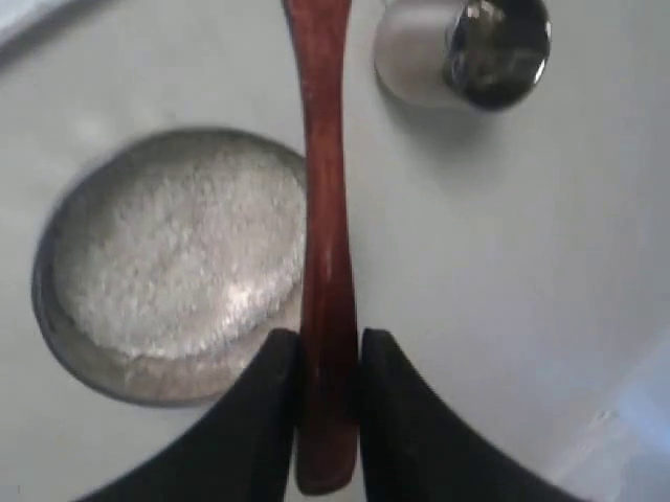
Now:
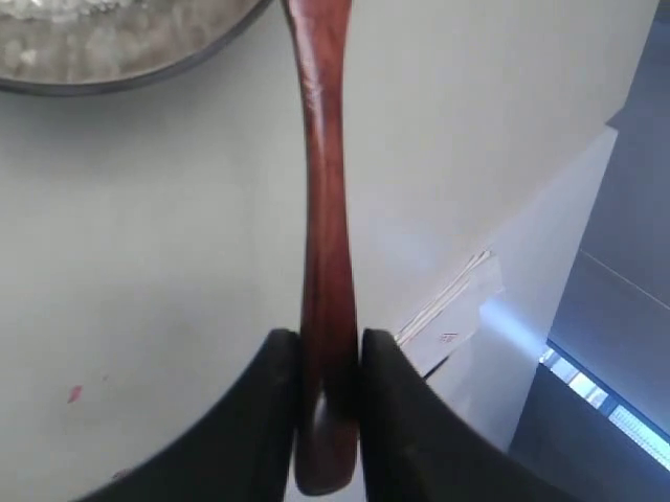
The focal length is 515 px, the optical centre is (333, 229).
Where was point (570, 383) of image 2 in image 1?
out of view
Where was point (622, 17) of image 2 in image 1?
out of view
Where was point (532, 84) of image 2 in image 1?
[599, 269]
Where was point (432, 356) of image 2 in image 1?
out of view
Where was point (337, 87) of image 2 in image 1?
moved
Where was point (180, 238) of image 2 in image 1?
hidden
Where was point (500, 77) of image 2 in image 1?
[560, 274]
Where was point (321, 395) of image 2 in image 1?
moved
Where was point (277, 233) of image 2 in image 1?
hidden
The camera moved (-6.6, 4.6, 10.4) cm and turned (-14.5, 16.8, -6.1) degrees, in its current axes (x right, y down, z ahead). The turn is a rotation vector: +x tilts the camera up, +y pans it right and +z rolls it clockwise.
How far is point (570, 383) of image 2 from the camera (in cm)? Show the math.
In image 1: out of view, so can't triangulate
Estimated depth ≈ 210.5 cm
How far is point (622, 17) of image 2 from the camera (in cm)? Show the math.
In image 1: out of view, so can't triangulate
Estimated depth ≈ 47.4 cm
